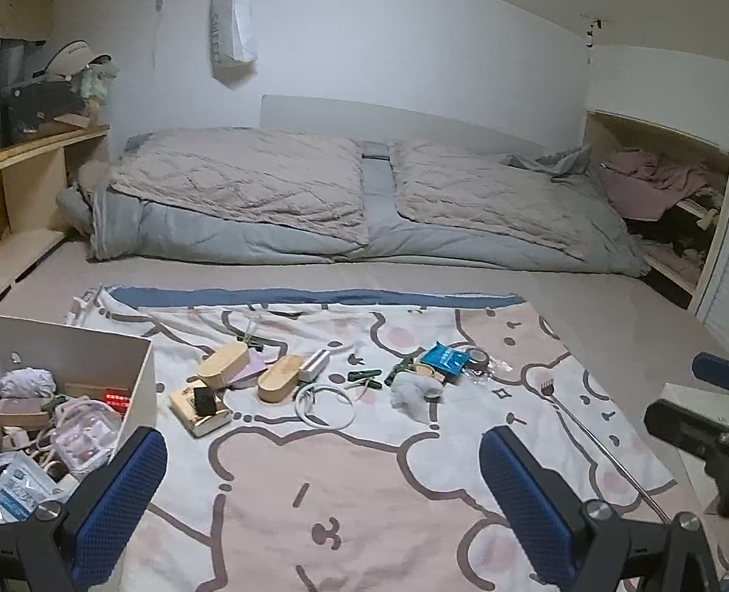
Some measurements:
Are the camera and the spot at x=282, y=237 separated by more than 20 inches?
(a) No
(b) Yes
b

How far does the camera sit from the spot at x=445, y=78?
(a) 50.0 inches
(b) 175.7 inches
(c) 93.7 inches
a

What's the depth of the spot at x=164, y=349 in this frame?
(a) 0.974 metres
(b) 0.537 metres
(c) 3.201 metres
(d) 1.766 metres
b

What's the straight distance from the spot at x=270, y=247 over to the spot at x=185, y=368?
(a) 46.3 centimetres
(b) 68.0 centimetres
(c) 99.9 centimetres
a

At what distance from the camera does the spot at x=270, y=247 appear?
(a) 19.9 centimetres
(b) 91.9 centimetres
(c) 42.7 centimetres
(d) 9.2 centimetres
b

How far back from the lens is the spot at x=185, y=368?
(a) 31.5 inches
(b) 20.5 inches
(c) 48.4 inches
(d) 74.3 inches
b

